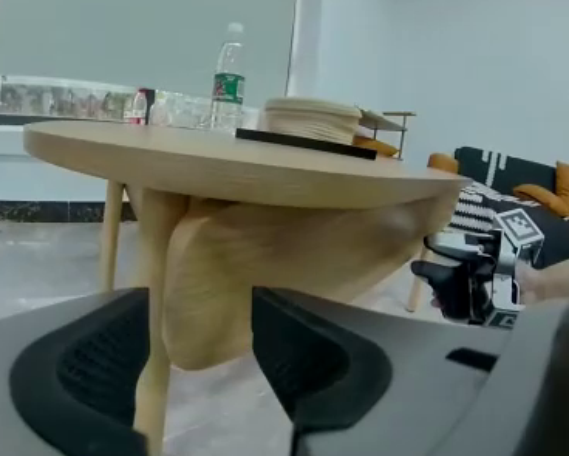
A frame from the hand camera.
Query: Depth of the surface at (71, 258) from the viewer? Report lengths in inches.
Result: That's 24.2 inches.
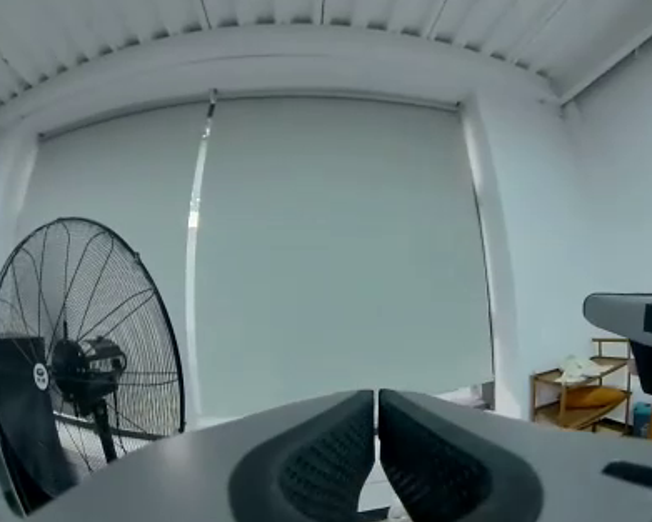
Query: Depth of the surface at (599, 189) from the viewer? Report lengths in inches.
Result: That's 53.0 inches.
